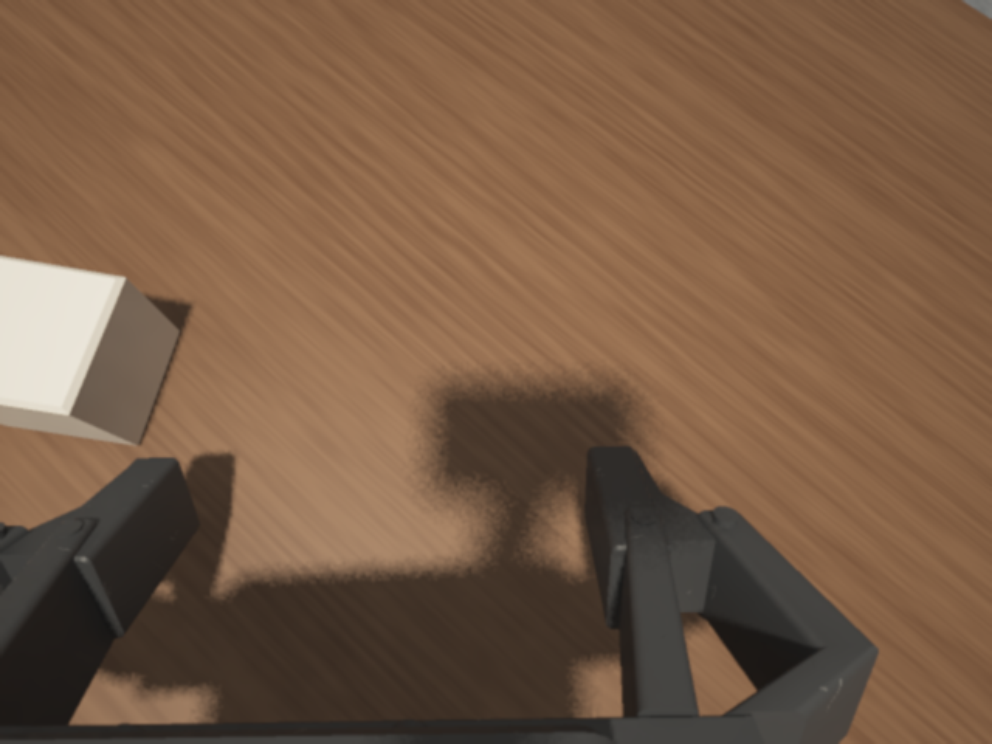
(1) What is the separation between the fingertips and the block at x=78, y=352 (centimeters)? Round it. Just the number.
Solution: 8
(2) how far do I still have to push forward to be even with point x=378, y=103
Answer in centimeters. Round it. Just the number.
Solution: 13
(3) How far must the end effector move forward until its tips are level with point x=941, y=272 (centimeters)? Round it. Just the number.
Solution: 10
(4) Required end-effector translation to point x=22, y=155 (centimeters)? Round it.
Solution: left 13 / up 7 / forward 9
